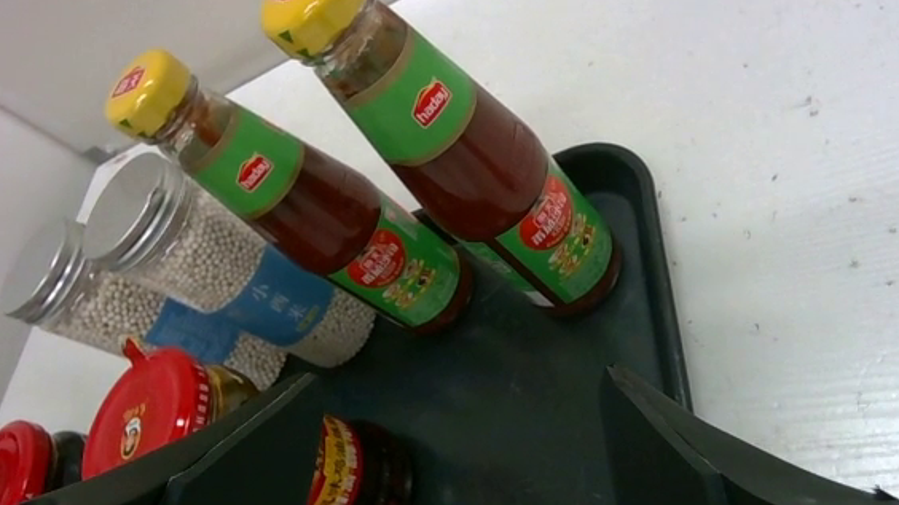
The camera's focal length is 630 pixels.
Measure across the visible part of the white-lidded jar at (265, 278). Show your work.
Real size ≈ 15.6 cm
Opposite edges: (99, 196), (370, 331)
Apparent size = √((370 - 99)² + (331 - 196)²) = 303 px
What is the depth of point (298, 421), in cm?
13.1
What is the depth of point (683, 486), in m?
0.09
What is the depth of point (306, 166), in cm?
26.0
